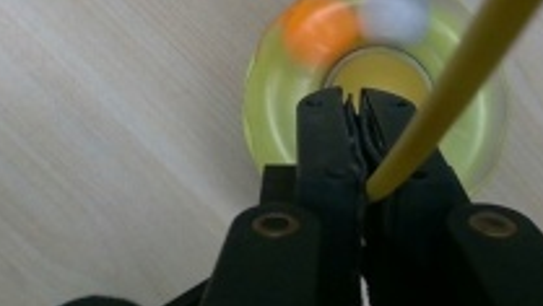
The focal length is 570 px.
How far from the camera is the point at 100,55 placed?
22.7cm

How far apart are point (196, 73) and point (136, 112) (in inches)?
1.13

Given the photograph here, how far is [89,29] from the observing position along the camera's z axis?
22.5cm

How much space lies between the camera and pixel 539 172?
237 mm

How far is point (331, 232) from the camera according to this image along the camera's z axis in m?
0.083

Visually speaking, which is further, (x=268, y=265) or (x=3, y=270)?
(x=3, y=270)

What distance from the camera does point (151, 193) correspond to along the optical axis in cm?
23.6

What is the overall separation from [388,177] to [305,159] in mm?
15

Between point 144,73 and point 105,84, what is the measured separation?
0.053ft

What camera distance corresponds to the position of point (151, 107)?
0.756 feet

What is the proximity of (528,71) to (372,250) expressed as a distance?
17.9 centimetres

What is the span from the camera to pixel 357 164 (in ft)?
0.291

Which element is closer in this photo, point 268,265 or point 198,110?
point 268,265

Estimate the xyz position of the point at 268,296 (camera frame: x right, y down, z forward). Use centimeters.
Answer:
(0.0, 1.5, 6.1)

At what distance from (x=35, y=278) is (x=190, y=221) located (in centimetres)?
6.8

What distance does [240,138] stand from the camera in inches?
9.17

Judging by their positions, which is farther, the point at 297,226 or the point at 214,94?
the point at 214,94

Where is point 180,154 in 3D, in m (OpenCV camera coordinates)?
(-0.037, 0.000, 0.234)

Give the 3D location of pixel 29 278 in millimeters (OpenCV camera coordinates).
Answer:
(-99, 51, 241)

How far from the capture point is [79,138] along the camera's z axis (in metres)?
0.232

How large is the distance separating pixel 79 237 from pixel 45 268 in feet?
0.062
